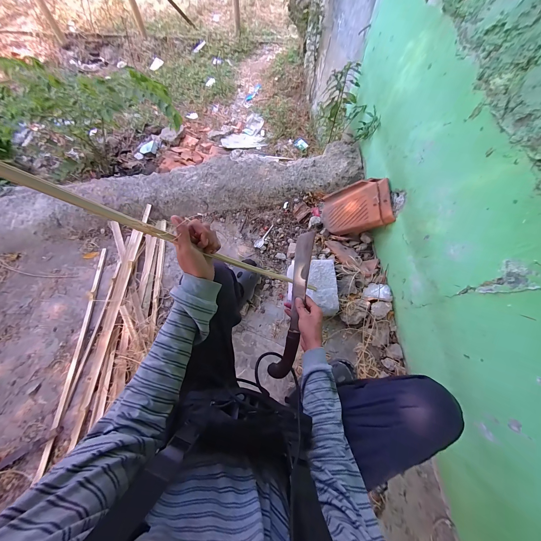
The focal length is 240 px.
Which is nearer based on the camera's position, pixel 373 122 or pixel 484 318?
pixel 484 318

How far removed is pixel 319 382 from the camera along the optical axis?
1.687 feet

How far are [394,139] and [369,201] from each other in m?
0.239

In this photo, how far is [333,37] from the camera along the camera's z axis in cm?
148.5

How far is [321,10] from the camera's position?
1.546 metres

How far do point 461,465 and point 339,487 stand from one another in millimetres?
553

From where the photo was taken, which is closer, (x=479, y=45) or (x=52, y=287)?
(x=479, y=45)

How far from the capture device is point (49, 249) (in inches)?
44.49

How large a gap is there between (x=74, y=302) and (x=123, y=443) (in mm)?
964

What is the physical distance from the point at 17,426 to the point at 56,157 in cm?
199.1

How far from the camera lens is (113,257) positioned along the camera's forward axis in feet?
3.657

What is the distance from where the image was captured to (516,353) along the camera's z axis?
524 mm

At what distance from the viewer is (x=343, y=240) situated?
3.728 feet

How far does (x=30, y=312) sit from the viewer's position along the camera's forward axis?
102.6cm

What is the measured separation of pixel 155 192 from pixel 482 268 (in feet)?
4.182

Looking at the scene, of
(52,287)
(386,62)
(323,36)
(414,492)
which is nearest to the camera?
(414,492)

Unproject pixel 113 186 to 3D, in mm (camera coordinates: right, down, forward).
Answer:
(-774, -415, 1161)

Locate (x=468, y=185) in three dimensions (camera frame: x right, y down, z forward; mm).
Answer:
(517, -223, 616)

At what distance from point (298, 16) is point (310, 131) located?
1.100m

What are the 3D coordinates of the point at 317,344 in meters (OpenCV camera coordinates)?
(0.113, 0.176, 0.565)

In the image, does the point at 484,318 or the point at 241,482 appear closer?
the point at 241,482

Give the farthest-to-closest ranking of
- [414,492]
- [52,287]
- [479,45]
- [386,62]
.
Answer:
[52,287]
[386,62]
[414,492]
[479,45]

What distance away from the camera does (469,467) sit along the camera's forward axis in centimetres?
65.0
